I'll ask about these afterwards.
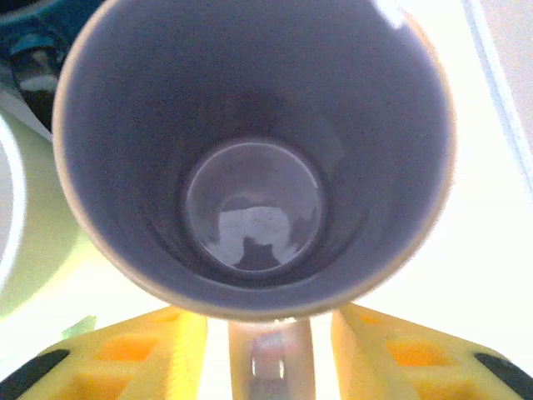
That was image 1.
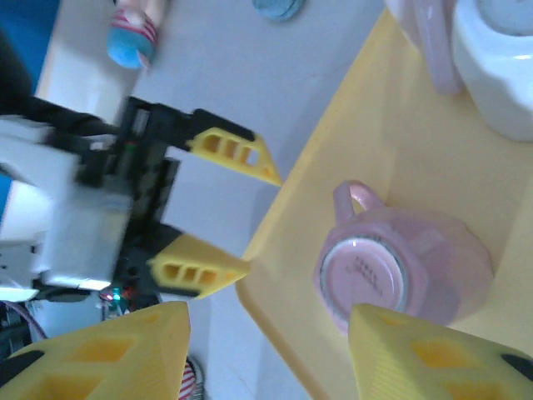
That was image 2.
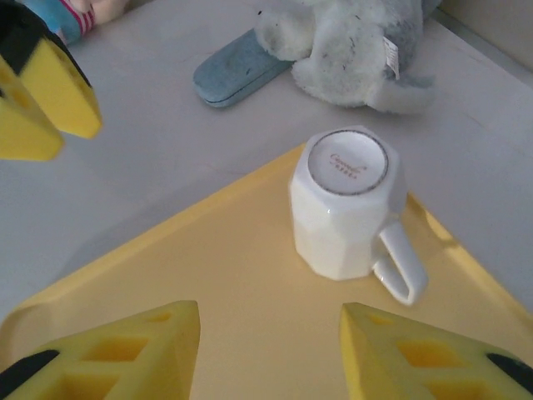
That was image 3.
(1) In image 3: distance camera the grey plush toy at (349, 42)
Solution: I'd say 11.2 inches.
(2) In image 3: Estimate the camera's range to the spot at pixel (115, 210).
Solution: It's about 13.5 inches away.
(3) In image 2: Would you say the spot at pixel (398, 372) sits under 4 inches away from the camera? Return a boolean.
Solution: True
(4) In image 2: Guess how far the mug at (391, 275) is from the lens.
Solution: Approximately 6.0 inches.
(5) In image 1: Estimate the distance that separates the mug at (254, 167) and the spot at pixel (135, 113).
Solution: I'd say 2.5 inches.
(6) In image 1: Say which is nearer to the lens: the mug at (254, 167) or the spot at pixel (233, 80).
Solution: The spot at pixel (233, 80) is closest.
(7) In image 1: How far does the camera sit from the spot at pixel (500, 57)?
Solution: Approximately 8.5 inches.
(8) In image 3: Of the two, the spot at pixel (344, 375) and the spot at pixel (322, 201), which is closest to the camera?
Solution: Looks like the spot at pixel (322, 201).
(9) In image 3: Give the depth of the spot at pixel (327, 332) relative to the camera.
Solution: The depth is 9.9 inches.
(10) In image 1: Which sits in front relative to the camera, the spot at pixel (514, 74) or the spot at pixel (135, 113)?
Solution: The spot at pixel (135, 113) is nearer the lens.
